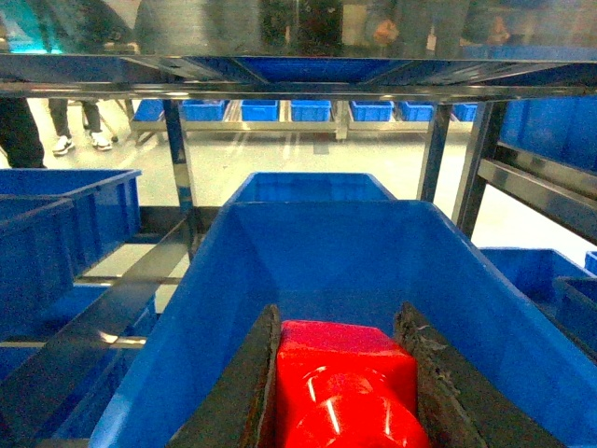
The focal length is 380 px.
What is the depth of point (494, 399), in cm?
6.7
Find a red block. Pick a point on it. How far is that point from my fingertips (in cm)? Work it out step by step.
Where the fingertips would meet: pixel (336, 318), depth: about 10.1 cm
Red block: pixel (345, 388), depth: about 7.3 cm
Forward = object depth - fingertip depth = 7.3 - 10.1 = -2.8 cm
Right of the fingertips: about -0.1 cm
Down from the fingertips: about 0.7 cm
Straight-line distance = sqrt(forward^2 + right^2 + down^2) = sqrt((-2.8)^2 + (-0.1)^2 + 0.7^2) = 2.9 cm
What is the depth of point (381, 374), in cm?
7.7
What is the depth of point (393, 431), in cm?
6.5
